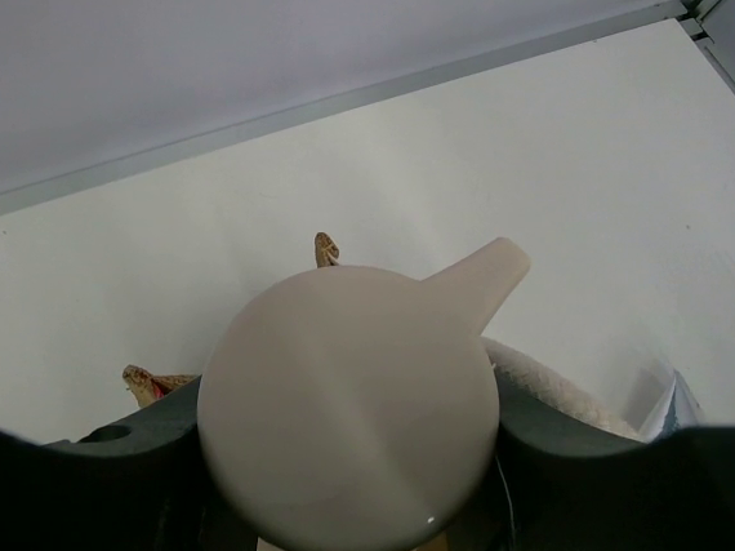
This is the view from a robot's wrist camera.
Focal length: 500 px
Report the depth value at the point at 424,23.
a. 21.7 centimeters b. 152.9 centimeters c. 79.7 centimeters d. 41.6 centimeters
d
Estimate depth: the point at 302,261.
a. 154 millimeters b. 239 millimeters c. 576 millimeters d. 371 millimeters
d
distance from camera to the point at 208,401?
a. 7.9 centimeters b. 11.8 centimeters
a
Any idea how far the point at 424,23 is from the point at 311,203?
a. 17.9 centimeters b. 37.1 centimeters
a
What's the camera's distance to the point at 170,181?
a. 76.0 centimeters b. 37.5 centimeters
b
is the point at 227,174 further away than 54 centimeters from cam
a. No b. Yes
a
